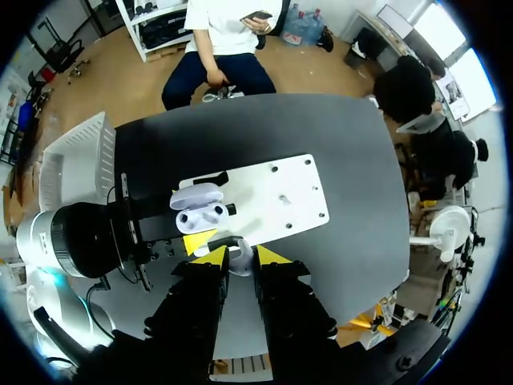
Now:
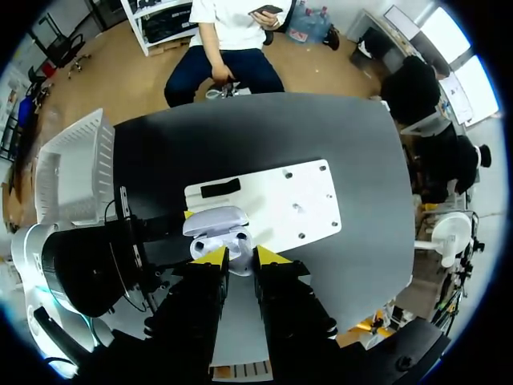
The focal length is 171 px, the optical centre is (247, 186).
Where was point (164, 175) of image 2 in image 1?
[161, 171]
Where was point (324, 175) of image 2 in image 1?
[309, 168]
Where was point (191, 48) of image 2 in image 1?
[187, 54]
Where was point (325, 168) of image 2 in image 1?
[310, 161]
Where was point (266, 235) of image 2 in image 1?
[254, 225]
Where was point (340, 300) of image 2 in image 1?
[332, 292]
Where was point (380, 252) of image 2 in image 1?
[372, 244]
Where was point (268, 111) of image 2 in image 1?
[256, 111]
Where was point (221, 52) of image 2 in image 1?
[215, 57]
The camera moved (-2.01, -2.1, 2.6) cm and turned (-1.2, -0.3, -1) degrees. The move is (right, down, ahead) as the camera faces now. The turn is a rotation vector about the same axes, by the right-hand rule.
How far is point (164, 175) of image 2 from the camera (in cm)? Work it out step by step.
In image 1: (161, 171)
Lens distortion: too large to triangulate
Depth by eye ≈ 31.1 cm
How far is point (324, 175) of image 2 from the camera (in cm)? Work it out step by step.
In image 1: (309, 168)
Lens distortion: too large to triangulate
Depth by eye ≈ 33.3 cm
